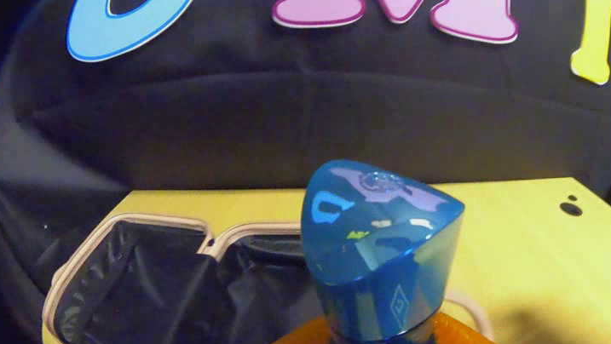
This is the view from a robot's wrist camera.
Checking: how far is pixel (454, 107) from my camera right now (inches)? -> roughly 14.3in
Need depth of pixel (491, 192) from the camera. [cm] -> roughly 45.0cm
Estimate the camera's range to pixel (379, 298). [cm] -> roughly 5.7cm
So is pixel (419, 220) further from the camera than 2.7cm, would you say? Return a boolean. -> true
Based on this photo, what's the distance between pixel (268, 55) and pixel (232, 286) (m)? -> roughly 0.319m
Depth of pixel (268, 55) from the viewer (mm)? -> roughly 335mm
